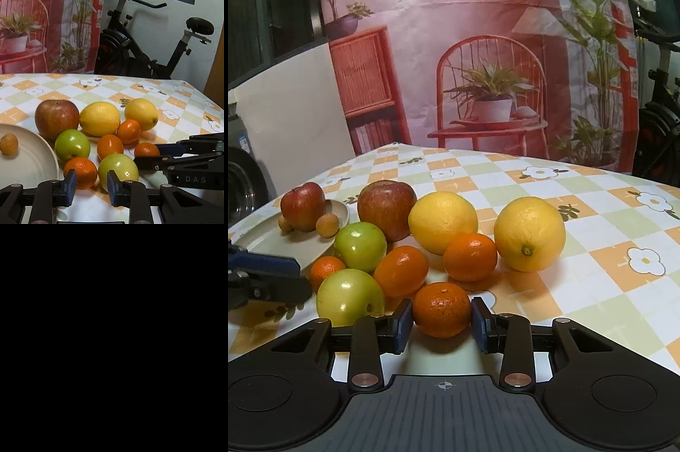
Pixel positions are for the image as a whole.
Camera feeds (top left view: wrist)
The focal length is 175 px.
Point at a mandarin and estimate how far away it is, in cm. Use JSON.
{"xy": [81, 172], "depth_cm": 18.2}
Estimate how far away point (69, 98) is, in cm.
38.3
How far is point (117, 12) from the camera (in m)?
1.151
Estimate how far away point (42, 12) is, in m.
0.788
